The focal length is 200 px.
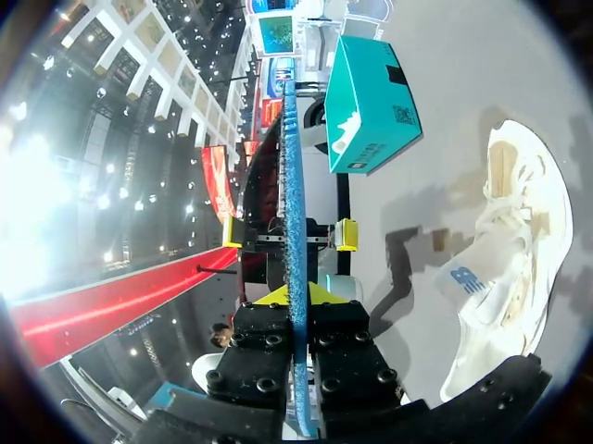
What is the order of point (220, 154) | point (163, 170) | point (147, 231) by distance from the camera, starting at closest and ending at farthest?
point (147, 231), point (163, 170), point (220, 154)

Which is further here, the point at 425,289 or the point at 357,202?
the point at 357,202

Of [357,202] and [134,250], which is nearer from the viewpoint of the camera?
[357,202]

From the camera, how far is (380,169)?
0.56 meters

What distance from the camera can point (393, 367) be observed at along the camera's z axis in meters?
0.37

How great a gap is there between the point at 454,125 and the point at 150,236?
20.082 feet

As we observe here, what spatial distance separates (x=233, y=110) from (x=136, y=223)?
5.39m

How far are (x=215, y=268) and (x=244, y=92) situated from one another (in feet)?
22.89

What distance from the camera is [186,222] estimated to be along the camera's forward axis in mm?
5696

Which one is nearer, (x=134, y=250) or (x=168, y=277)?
(x=134, y=250)

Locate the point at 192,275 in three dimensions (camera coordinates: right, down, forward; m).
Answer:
(-3.481, 2.018, 5.545)

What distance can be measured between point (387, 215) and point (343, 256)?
2.19 meters

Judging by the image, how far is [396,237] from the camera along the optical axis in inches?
18.65

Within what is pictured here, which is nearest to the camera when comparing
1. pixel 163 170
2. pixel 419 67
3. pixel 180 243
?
pixel 419 67

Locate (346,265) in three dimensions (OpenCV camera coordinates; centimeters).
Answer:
(67.2, 72.3, 259.3)

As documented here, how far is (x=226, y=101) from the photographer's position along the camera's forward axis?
21.329 ft

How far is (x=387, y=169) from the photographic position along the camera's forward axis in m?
0.51

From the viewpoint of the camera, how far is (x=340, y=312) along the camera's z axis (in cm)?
7.8

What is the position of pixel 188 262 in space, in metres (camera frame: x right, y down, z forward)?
(-3.544, 1.567, 5.494)

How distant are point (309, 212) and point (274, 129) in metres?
1.31

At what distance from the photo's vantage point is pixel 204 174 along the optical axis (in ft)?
20.54

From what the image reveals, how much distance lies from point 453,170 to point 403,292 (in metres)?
0.32

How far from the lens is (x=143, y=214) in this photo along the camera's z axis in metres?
4.15
